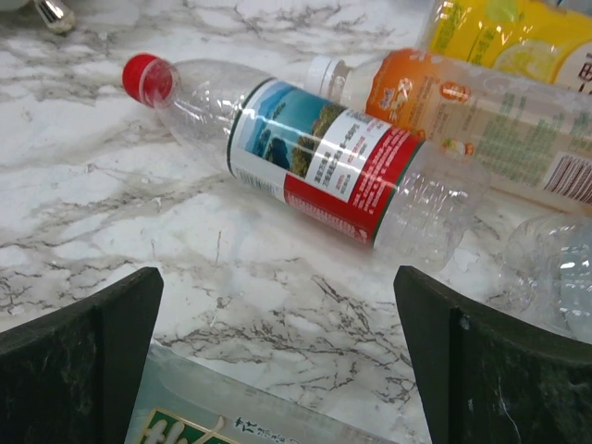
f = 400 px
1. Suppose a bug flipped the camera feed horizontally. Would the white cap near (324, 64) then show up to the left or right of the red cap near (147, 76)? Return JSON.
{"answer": "left"}
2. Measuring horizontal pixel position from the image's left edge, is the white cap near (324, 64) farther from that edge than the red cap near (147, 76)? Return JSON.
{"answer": "yes"}
